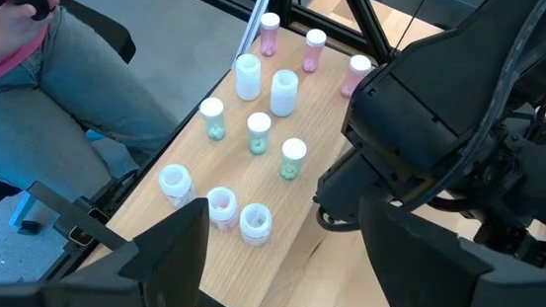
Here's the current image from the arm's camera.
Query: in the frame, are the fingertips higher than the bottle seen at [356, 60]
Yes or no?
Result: no
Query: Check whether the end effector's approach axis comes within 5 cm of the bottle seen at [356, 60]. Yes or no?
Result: no
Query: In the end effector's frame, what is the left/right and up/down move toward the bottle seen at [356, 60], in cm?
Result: right: 11.0, then up: 3.2
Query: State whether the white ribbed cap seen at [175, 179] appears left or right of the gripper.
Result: left
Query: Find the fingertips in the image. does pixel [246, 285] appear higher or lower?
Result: lower
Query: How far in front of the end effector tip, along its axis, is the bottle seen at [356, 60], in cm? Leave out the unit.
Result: 33.8
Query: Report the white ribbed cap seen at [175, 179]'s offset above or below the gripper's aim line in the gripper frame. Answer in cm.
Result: down: 8.6
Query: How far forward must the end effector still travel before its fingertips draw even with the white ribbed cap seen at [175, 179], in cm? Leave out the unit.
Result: 21.9
